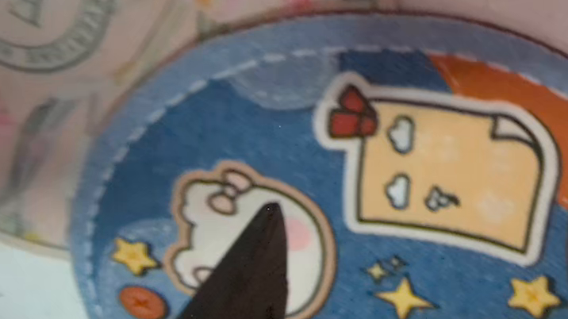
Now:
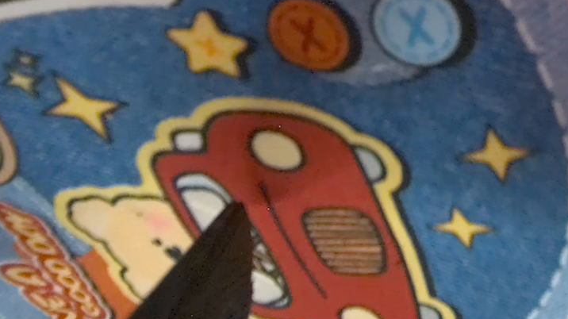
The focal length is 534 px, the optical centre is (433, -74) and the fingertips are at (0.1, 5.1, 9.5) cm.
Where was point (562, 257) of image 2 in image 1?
out of view
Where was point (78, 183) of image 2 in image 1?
out of view
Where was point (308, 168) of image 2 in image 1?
out of view
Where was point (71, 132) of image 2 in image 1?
[376, 310]
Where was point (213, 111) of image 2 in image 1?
out of view
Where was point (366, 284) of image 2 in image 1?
out of view
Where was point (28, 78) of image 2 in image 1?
[383, 271]
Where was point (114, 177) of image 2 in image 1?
out of view
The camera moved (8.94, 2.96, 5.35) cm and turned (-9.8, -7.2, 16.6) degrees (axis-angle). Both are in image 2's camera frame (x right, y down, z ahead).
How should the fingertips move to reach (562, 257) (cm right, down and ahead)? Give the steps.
Same point in image 1: out of view, so can't triangulate
Depth ~ 10.2 cm
Right of the camera ~ 2.5 cm
Down from the camera ~ 5.9 cm
Offset = (right, down, depth) - fingertips = (2.5, 5.9, 10.2) - (0.1, 5.1, 9.5) = (2.4, 0.8, 0.7) cm
Between the fingers? maybe
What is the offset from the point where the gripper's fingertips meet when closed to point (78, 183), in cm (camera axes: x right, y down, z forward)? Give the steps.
Same point in image 1: out of view, so can't triangulate
Depth ~ 11.2 cm
Right of the camera ~ -7.5 cm
Down from the camera ~ 5.0 cm
Offset = (right, down, depth) - fingertips = (-7.5, 5.0, 11.2) - (0.1, 5.1, 9.5) = (-7.6, -0.1, 1.7) cm
Between the fingers? no
